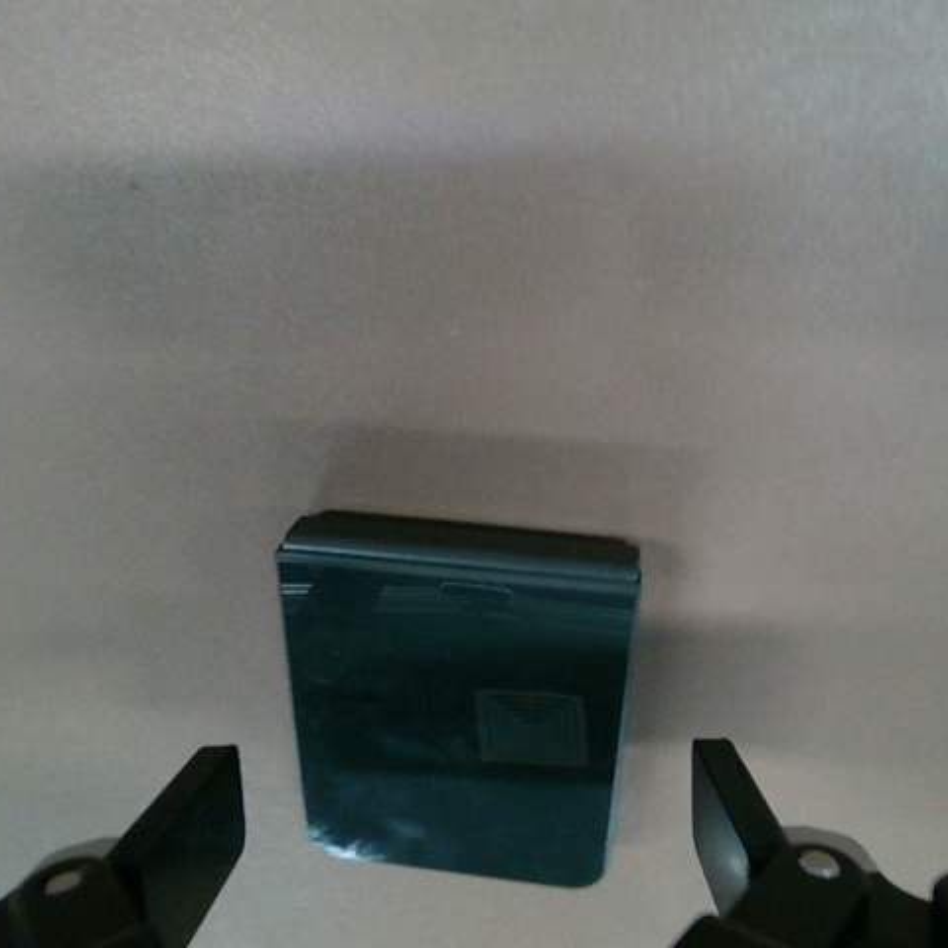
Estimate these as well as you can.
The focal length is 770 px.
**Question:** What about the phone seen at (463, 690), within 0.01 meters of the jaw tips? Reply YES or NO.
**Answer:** NO

